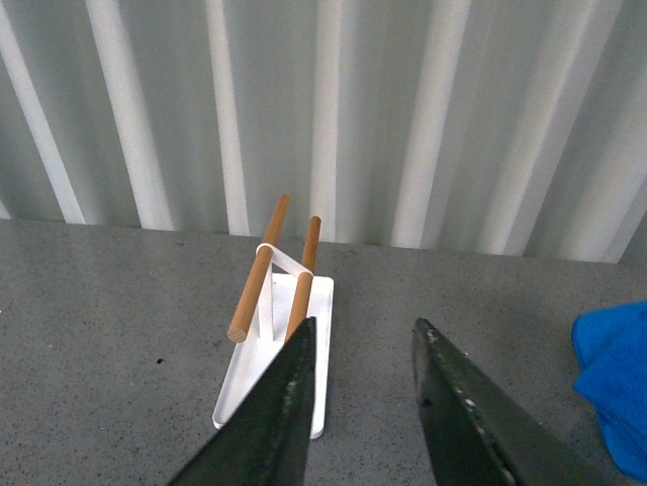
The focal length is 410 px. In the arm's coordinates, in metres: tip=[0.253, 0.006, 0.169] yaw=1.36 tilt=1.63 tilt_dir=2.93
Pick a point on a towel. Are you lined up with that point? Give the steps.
Towel: pixel (613, 381)
Spot straight below the gripper: below the picture
Error right in the picture ~ 0.243 m
Error up in the picture ~ 0.170 m
Picture right, in the arm's axes = (cos(yaw), sin(yaw)) = (cos(1.36), sin(1.36)) = (0.209, 0.978)
Picture up, in the arm's axes = (-sin(yaw), cos(yaw)) = (-0.978, 0.209)
Move = error right * picture right + error up * picture up = 0.243 * (0.209, 0.978) + 0.170 * (-0.978, 0.209) = (-0.115, 0.273) m
New position = tip + move = (0.253, 0.006) + (-0.115, 0.273) = (0.138, 0.279) m
Length of the move = sqrt((-0.115)**2 + 0.273**2) = 0.296 m
Lined up (within 0.02 m)? 0.296 >= 0.02, so no
